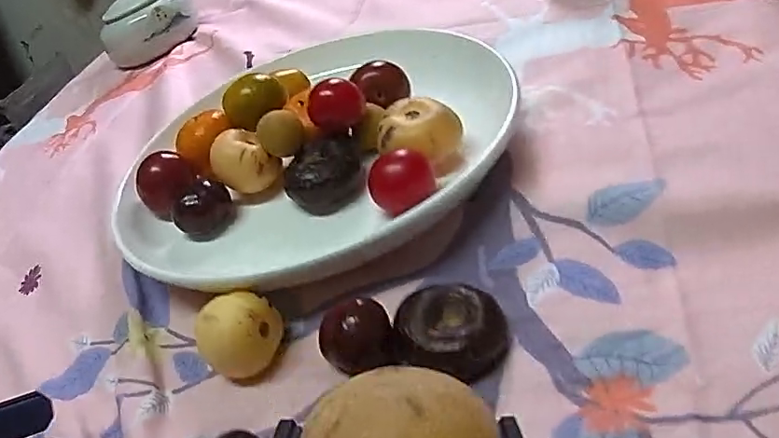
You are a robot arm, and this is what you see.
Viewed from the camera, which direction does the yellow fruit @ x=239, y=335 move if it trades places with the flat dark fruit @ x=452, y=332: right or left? right
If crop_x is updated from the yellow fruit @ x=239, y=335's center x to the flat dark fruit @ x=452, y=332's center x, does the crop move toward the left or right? right
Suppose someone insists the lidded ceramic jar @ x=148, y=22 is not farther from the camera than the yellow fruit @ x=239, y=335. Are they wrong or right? wrong
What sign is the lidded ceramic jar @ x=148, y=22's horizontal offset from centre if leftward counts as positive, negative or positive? positive
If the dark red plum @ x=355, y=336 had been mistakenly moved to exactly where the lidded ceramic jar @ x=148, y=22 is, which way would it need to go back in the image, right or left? right
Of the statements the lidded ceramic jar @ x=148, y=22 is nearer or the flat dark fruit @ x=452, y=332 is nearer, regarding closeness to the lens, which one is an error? the lidded ceramic jar is nearer
